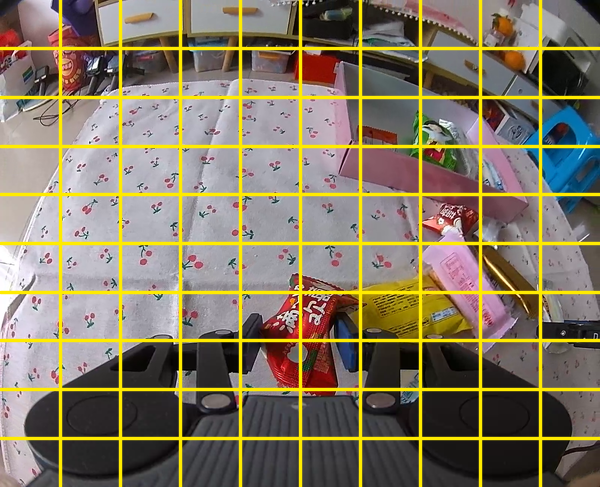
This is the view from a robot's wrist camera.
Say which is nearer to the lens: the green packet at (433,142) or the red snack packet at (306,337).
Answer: The red snack packet
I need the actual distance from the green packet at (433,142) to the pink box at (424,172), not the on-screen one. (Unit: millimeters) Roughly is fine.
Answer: 42 millimeters
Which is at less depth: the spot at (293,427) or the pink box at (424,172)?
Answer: The spot at (293,427)
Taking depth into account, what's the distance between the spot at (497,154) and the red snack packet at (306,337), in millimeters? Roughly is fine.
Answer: 394 millimeters
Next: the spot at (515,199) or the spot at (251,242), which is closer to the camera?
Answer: The spot at (251,242)
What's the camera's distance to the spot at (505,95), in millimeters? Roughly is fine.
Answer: 892 millimeters
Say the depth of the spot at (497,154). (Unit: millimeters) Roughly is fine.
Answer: 315 millimeters
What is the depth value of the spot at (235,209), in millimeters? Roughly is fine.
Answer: 230 millimeters
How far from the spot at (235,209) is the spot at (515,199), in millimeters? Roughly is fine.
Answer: 314 millimeters
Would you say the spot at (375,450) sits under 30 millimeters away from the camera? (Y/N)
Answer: N
